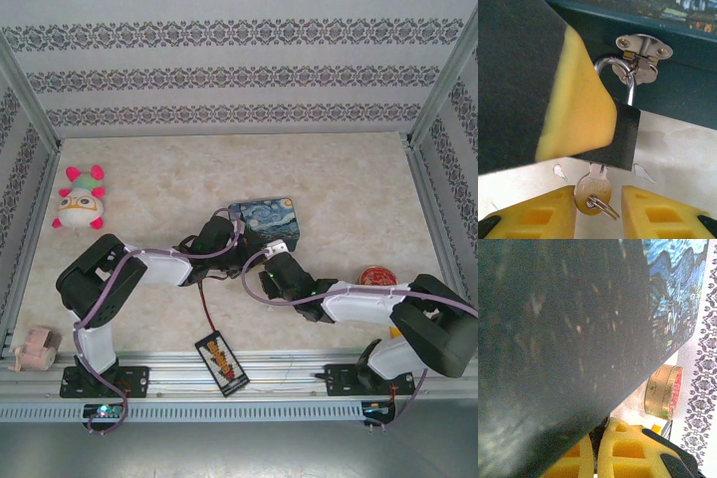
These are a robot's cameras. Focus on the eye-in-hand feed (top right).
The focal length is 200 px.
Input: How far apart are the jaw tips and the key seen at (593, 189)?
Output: 1.1 cm
